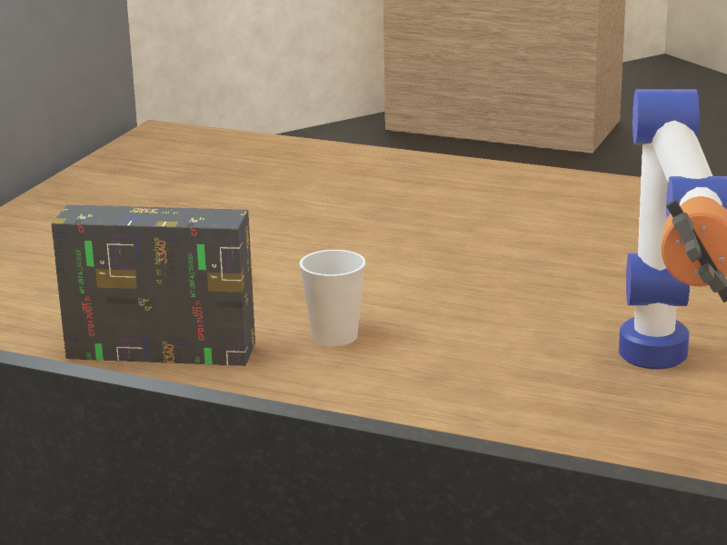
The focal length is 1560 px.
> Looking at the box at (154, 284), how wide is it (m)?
0.22 metres, roughly.
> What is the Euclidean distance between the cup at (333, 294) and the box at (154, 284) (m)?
That's roughly 0.21 metres.
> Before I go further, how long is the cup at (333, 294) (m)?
Approximately 0.12 metres.
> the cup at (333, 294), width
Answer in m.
Maybe 0.06 metres.
